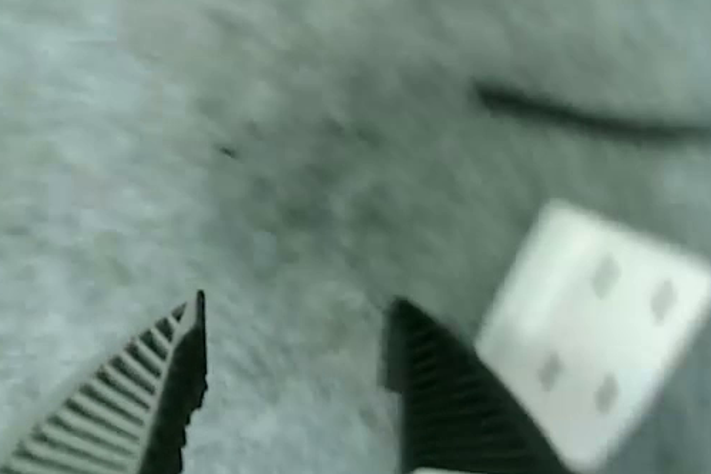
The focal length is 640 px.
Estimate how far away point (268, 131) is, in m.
0.15
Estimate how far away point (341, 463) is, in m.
0.15
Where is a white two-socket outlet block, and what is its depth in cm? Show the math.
Position in the image: (600, 305)
Endpoints: (506, 281), (664, 380)
Apparent span = sqrt((664 - 506)**2 + (380 - 281)**2) = 186 px
Physical span ~ 4.2 cm
Depth = focal length * physical span / apparent span = 640 * 4.2 / 186 = 14.5 cm
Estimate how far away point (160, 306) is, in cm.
15.0
